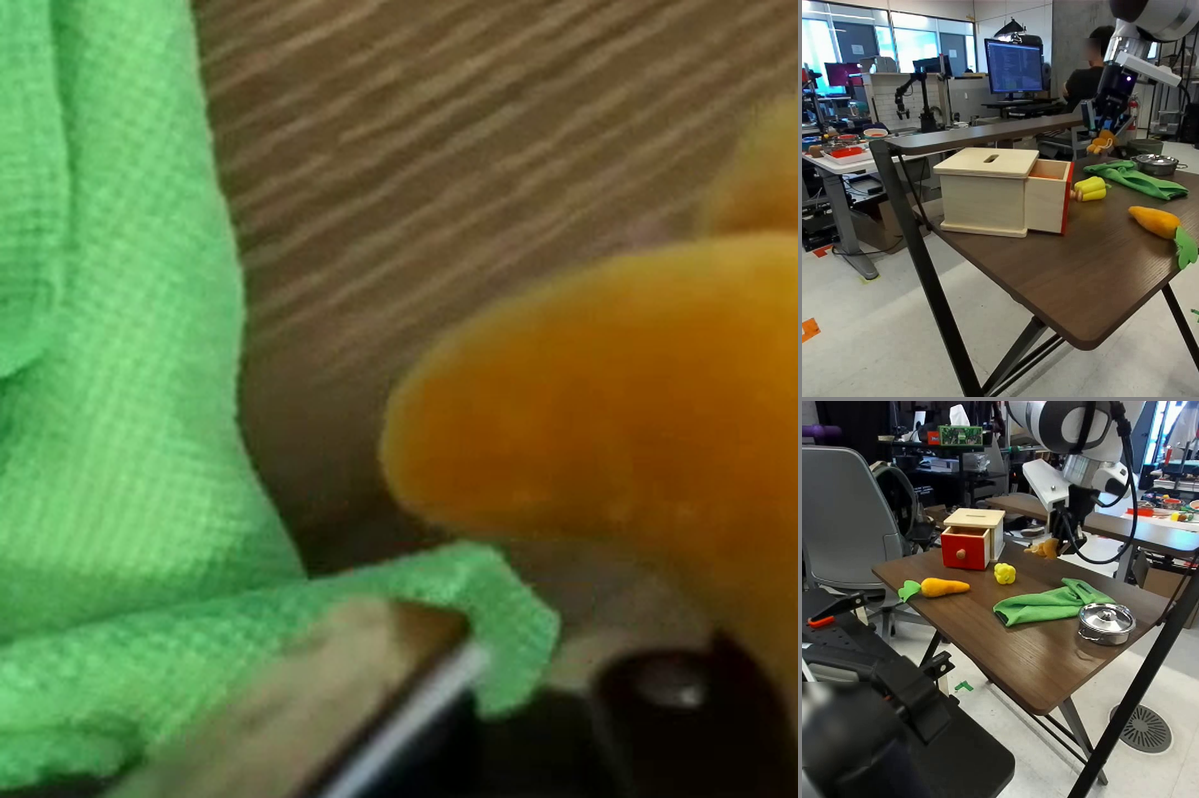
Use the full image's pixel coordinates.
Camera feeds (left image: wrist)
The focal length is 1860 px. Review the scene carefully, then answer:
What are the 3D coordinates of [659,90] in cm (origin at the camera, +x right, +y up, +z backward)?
(3.4, 4.1, -24.3)

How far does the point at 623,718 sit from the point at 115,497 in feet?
0.35

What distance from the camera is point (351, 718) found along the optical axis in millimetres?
115

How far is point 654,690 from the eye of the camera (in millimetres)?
126

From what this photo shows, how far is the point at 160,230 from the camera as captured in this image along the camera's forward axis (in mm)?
213

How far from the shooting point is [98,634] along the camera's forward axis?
216 millimetres

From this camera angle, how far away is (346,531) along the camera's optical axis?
249mm

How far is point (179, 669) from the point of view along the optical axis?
217mm

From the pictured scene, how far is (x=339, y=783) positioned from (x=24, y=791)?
116 mm

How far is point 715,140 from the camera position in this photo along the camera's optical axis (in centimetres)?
24.7

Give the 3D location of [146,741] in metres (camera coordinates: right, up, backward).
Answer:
(-0.029, -0.040, -0.220)

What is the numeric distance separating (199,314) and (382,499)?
4.4 cm

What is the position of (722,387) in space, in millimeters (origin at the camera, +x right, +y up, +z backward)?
(23, 1, -132)

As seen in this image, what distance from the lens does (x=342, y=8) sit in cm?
23.0

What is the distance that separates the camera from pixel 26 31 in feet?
0.67
